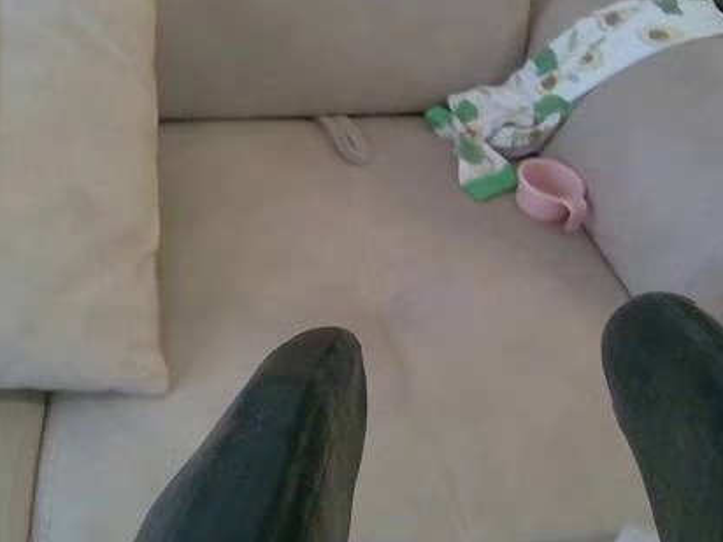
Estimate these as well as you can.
Q: How far would I have to move to get from the spot at [699, 351] to the pillow at [13, 121] in a straight line in meters?
A: Approximately 0.58 meters
Q: Guess how far the spot at [127, 225] is from the lens. Give it in meters.
A: Approximately 0.59 meters
Q: What's the camera's distance to the pillow at [13, 121] in meters?
A: Approximately 0.56 meters
